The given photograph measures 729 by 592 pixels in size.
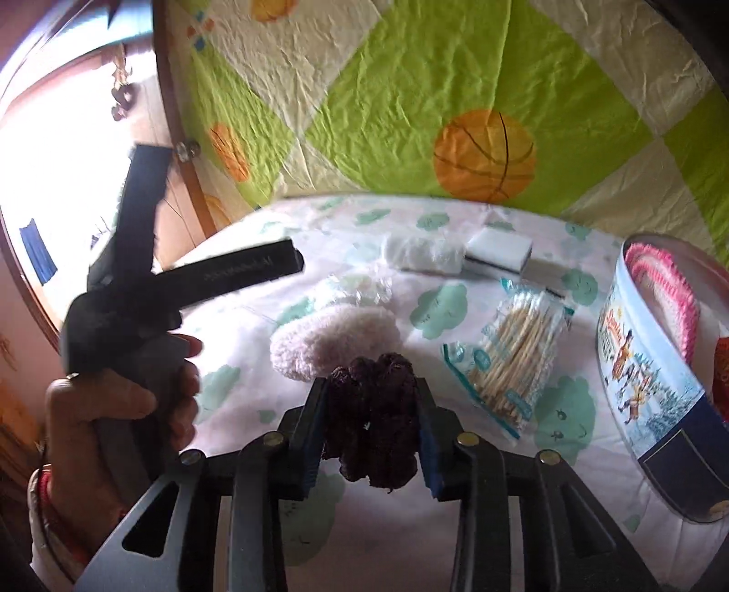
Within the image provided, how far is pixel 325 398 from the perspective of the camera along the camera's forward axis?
0.105 meters

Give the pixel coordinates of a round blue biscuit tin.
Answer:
(656,410)

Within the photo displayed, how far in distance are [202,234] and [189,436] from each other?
772mm

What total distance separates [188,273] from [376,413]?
104 mm

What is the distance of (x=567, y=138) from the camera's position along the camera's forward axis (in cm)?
22.9

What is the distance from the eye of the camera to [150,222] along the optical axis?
0.105m

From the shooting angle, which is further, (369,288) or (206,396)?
(369,288)

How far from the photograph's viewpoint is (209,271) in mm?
118

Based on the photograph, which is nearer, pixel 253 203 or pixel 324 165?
pixel 324 165

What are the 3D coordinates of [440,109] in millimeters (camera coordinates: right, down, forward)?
(97, -270, 288)

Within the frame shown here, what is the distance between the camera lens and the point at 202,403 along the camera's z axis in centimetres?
18.3

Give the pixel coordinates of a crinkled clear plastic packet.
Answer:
(358, 287)

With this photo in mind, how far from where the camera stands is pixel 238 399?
0.183 metres

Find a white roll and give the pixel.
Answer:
(424,255)

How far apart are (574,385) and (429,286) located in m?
0.153

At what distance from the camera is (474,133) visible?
0.960 ft

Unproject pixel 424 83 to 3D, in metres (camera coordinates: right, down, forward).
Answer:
(0.075, -0.303, 0.271)

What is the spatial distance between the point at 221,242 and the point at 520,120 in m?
0.508

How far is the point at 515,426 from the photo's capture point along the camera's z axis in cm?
13.5

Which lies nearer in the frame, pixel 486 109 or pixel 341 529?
pixel 341 529

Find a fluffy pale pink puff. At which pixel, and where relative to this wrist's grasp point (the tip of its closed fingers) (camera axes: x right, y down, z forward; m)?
[335, 342], offset (-0.020, -0.020, 0.031)

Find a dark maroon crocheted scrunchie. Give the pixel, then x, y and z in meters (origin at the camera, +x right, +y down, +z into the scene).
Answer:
(372, 424), at (0.002, 0.044, 0.105)
